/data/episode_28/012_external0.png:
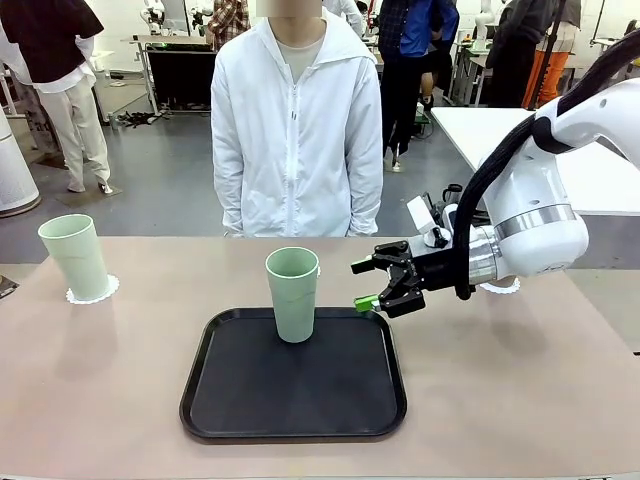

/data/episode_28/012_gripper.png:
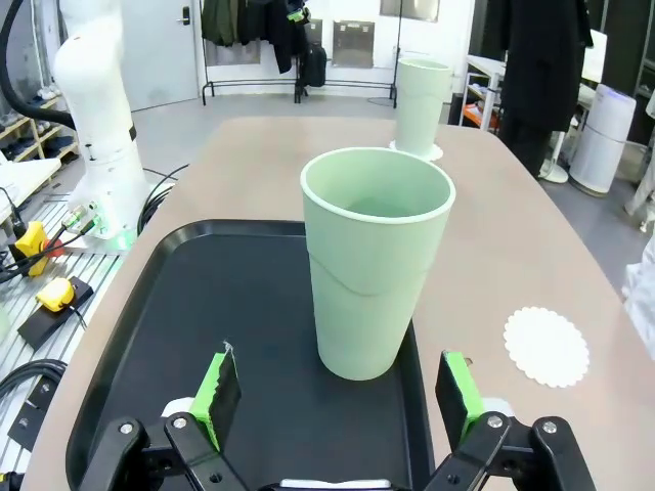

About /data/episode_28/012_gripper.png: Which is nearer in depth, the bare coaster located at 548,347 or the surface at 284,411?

surface at 284,411

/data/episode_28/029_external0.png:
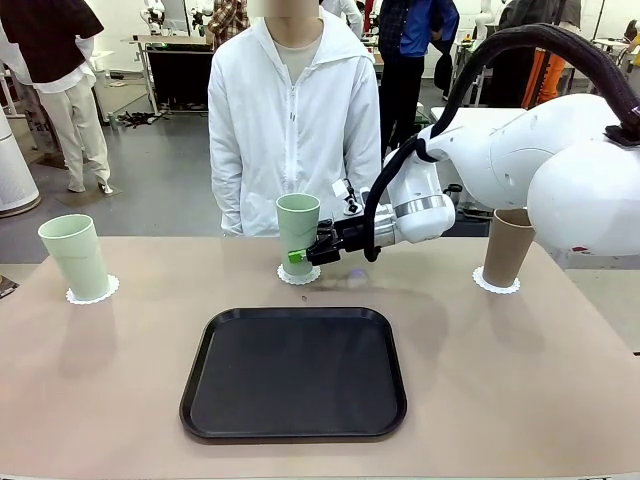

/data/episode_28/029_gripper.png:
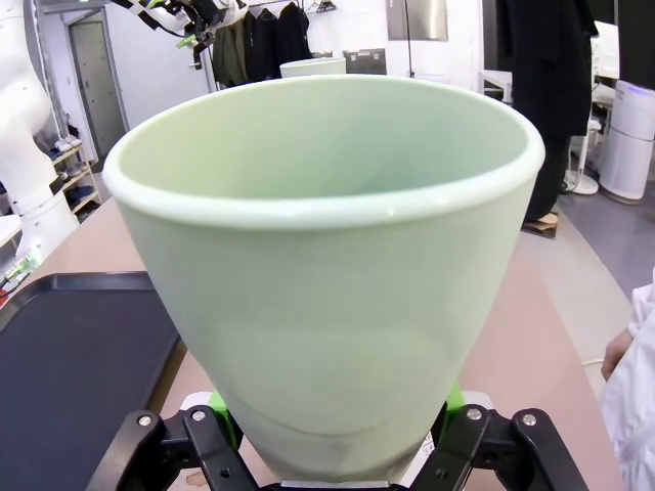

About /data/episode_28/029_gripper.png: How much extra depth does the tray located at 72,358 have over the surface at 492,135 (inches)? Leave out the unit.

7

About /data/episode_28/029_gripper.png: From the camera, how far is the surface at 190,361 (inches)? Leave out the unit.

10

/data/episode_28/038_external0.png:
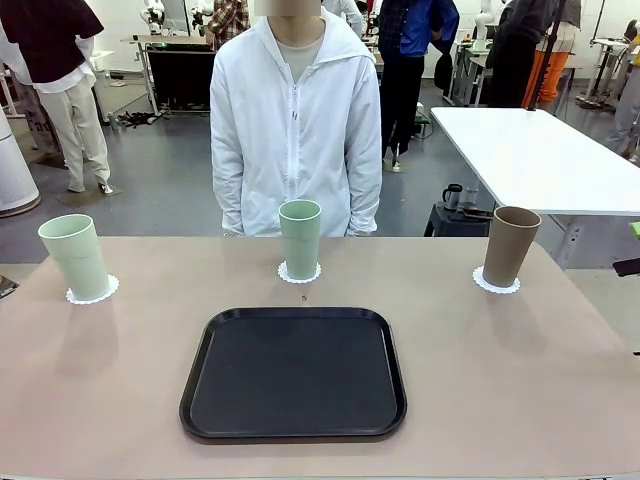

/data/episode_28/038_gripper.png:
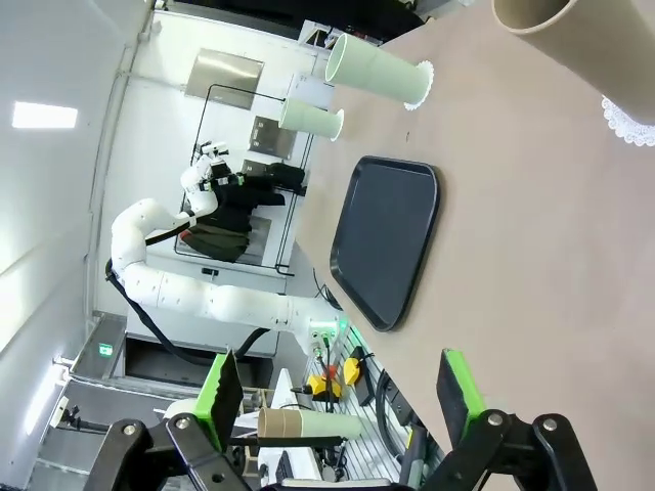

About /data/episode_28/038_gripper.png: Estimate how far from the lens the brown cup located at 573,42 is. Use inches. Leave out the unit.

6

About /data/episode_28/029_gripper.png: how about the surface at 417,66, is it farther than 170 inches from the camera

no

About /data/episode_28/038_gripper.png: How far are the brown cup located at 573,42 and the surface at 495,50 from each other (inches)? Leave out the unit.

12

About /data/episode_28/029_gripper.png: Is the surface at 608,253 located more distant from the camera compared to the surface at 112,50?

no

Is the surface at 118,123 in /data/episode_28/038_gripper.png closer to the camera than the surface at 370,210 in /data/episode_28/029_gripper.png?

no

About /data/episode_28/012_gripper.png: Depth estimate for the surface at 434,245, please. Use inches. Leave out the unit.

8

